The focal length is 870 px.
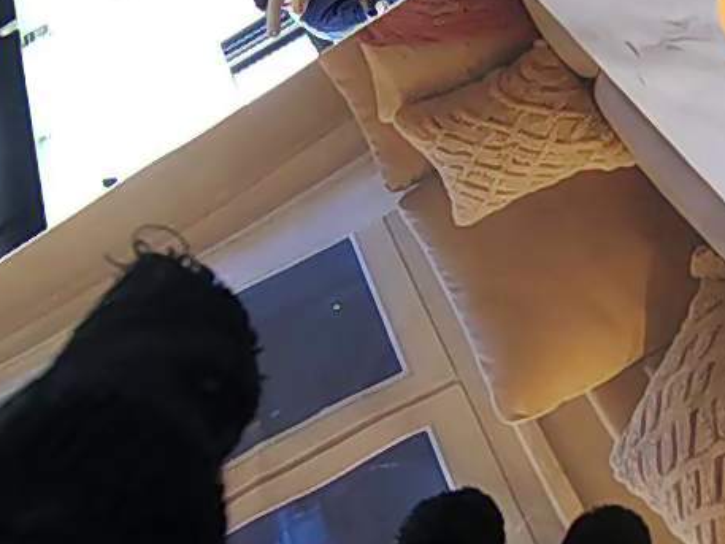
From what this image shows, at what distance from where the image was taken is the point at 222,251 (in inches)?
38.48

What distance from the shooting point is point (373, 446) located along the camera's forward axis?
2.247 feet

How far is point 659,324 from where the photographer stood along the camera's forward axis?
0.63 meters

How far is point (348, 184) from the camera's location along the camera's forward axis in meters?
0.94

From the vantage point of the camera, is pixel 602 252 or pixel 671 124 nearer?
pixel 671 124

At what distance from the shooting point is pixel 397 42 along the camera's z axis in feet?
3.22

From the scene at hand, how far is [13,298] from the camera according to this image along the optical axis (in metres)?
1.08

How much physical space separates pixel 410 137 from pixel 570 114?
178mm

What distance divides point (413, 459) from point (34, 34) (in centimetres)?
526.8

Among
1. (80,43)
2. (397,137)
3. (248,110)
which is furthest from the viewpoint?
(80,43)

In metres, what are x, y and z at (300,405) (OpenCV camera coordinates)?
(-0.050, 0.115, 0.754)

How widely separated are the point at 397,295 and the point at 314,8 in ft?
11.46

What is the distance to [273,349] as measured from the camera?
82.2cm

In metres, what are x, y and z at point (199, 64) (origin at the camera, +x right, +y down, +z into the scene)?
(-0.761, -1.000, 4.491)

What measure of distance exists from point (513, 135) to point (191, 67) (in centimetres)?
385.9

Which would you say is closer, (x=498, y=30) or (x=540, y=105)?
(x=540, y=105)

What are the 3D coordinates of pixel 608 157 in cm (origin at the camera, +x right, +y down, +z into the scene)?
(22.8, -10.5, 78.1)

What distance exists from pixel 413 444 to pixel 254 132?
1.599 feet

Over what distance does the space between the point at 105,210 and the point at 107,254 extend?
6.2 centimetres

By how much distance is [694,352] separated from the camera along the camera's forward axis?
0.59 metres

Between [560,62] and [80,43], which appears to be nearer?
[560,62]

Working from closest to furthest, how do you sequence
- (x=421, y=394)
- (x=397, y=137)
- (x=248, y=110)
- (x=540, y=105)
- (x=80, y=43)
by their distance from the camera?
(x=421, y=394) → (x=540, y=105) → (x=397, y=137) → (x=248, y=110) → (x=80, y=43)

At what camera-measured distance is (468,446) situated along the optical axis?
25.22 inches
